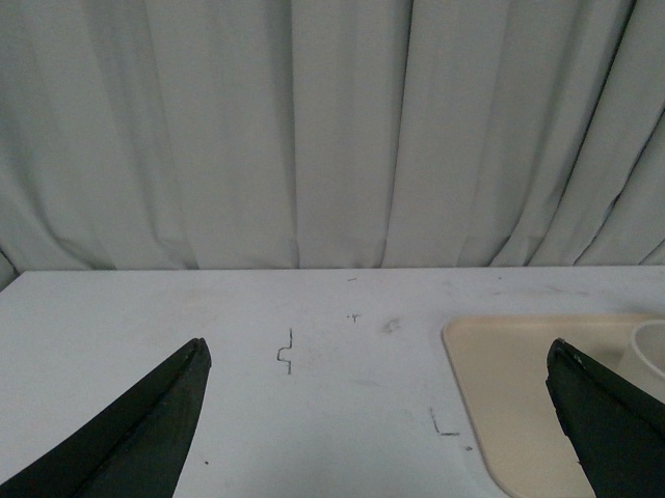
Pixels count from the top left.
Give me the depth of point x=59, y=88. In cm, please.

43 cm

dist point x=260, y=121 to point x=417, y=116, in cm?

17 cm

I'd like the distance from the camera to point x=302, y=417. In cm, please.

39 cm

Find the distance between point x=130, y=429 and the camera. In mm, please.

69 mm

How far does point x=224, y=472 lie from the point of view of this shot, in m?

0.34 m

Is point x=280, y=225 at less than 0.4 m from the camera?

No

